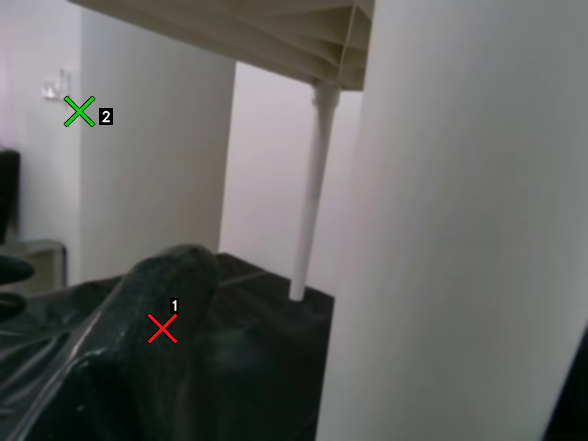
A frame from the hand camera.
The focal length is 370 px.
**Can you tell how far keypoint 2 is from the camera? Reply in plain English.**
952 millimetres, roughly.

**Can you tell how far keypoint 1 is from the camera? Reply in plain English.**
I'd say 65 millimetres.

